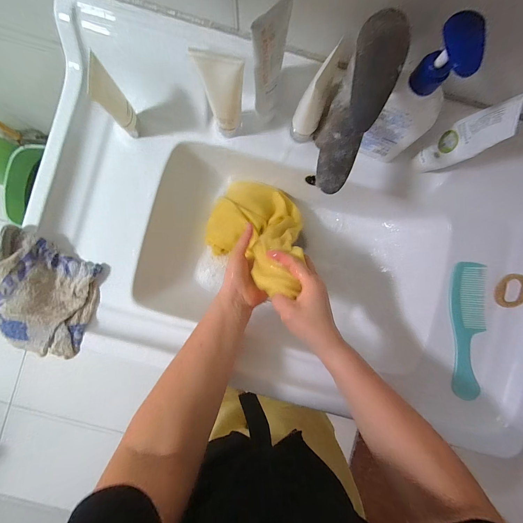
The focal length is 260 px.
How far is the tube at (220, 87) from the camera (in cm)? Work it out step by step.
Opposite edges: (198, 49), (231, 136)
True span ≈ 12.3 cm
Span in the image = √((231 − 198)² + (136 − 49)²) = 93 px
Distance = focal length × true span / span in the image = 260 × 12.3 / 93 = 34.4 cm
